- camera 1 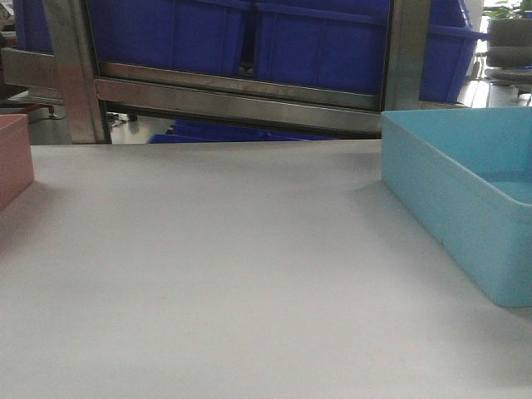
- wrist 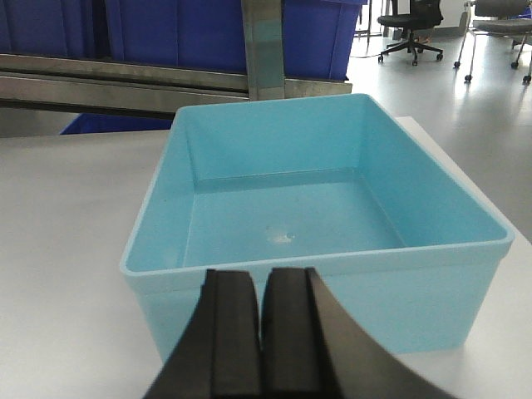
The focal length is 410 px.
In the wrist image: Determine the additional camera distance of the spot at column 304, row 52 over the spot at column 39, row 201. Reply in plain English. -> Relative to the spot at column 39, row 201, the spot at column 304, row 52 is further back by 24.0 cm.
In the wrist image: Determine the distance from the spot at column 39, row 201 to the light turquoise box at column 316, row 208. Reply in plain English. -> A string stretched from the spot at column 39, row 201 to the light turquoise box at column 316, row 208 would measure 34.6 cm.
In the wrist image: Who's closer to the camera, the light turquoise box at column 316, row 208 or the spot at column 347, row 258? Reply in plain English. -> From the camera's viewpoint, the closer of the light turquoise box at column 316, row 208 and the spot at column 347, row 258 is the spot at column 347, row 258.
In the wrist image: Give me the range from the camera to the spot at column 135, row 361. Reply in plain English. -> The depth at the spot at column 135, row 361 is 30.6 cm.
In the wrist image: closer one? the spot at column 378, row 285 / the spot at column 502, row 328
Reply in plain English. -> Between the spot at column 378, row 285 and the spot at column 502, row 328, the lens is nearest to the spot at column 378, row 285.
